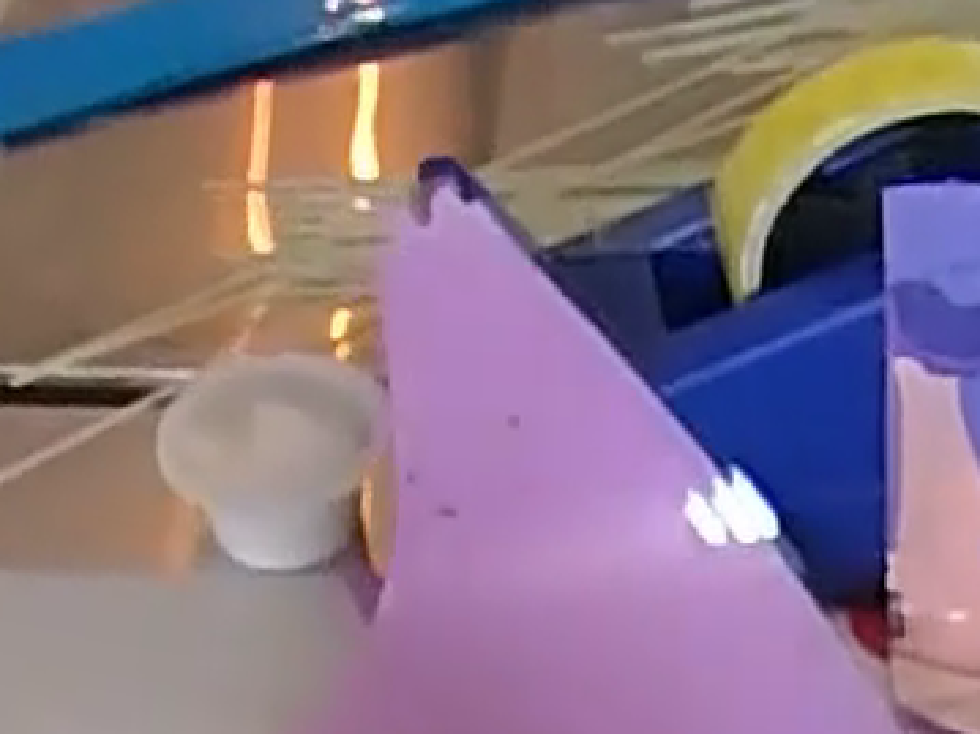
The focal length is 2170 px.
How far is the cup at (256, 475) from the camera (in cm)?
52.2
